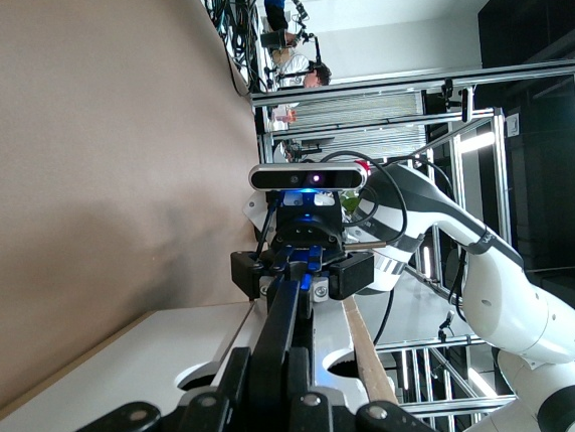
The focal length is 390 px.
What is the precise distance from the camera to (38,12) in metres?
0.286

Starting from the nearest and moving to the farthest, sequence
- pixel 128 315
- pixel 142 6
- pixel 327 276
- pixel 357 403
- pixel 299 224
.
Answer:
1. pixel 357 403
2. pixel 327 276
3. pixel 299 224
4. pixel 128 315
5. pixel 142 6

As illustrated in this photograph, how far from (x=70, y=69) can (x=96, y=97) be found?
37 millimetres

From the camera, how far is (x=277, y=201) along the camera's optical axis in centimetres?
36.6

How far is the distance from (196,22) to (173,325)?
0.612 metres

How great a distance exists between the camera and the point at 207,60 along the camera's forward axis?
792 millimetres

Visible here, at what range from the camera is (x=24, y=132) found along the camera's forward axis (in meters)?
0.260

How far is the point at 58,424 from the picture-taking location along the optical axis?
8.10 inches

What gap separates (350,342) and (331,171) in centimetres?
15.7

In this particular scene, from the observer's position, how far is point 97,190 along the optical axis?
0.341 meters

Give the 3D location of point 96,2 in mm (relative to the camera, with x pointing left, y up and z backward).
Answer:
(181, 201, -371)

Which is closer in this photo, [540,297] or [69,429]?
[69,429]

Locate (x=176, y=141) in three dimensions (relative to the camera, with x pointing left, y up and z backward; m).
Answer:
(0.159, 0.106, -0.560)

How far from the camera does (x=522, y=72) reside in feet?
4.318

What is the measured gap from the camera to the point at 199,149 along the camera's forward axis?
0.675 m

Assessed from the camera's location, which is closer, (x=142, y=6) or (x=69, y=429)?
(x=69, y=429)

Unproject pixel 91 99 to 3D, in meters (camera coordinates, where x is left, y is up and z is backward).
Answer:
(0.173, 0.103, -0.346)

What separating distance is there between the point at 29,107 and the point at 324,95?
120.7 cm

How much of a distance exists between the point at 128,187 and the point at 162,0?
1.047ft

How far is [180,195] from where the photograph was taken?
1.812 feet

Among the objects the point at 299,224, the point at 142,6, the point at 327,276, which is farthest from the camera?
the point at 142,6

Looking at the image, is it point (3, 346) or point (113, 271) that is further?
point (113, 271)

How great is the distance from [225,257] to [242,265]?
1.486 feet
